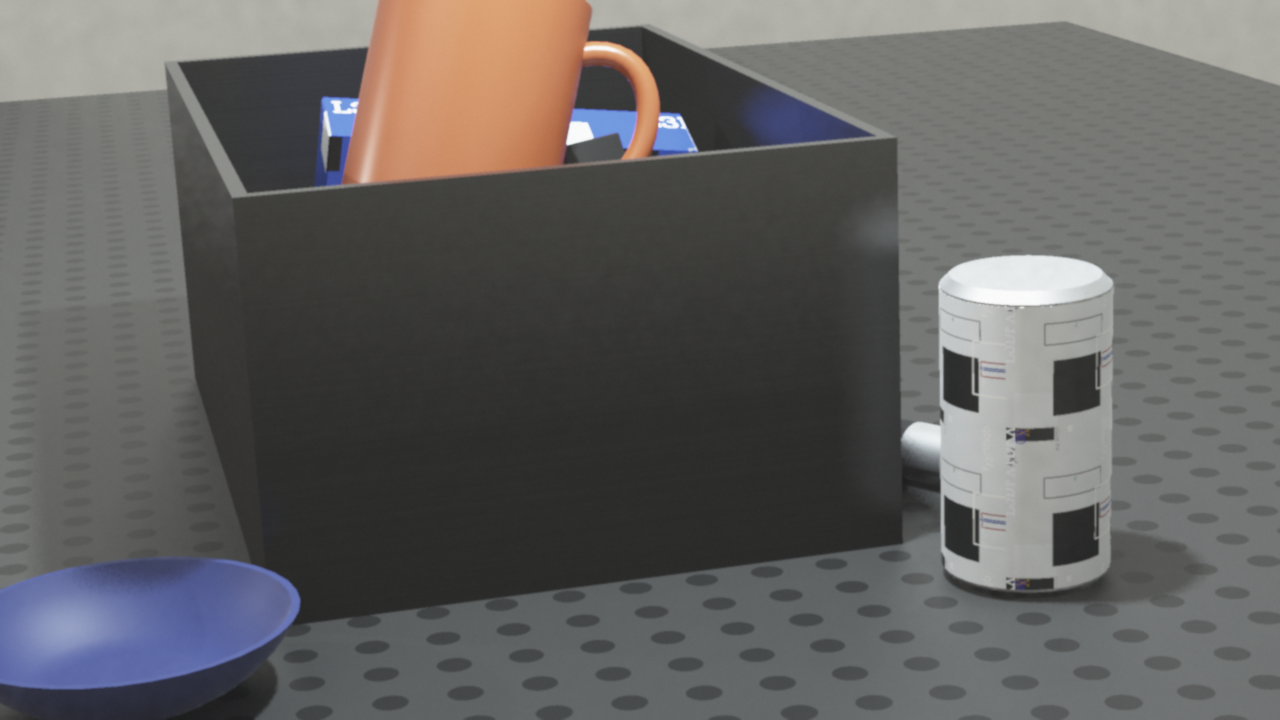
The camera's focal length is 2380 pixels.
distance from the bowl @ (x=138, y=636) to the can @ (x=1026, y=424) is roughly 13.6 inches
The can @ (x=1026, y=424) measures 2.6 inches across.
The true length of the can @ (x=1026, y=424), not its pixel size, is 5.2 inches.
